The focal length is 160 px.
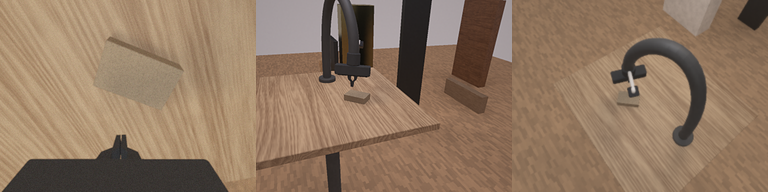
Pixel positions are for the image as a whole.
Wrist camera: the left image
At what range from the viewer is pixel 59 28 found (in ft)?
0.692

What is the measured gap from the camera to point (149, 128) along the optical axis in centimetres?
28.1

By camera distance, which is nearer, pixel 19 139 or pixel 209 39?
pixel 209 39

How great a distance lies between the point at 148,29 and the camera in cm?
20.5

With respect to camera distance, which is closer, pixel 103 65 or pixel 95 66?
pixel 103 65

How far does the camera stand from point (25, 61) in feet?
0.773

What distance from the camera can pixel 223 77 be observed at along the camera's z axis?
0.752 feet

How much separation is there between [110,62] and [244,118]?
232 mm

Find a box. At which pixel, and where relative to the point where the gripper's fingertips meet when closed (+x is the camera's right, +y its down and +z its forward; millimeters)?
(136, 74), offset (19, -80, 22)

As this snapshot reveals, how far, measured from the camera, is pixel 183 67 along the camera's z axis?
22.5 cm

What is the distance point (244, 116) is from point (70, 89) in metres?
0.280

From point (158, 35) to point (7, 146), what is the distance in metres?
0.357

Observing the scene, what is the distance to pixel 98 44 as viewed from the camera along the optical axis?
0.217 m

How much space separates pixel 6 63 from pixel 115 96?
0.553ft

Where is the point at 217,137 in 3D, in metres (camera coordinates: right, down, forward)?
(0.156, 0.072, 0.281)

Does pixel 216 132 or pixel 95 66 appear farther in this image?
pixel 216 132

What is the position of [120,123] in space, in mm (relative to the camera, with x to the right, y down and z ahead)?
(-13, 47, 279)

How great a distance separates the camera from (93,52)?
223 mm
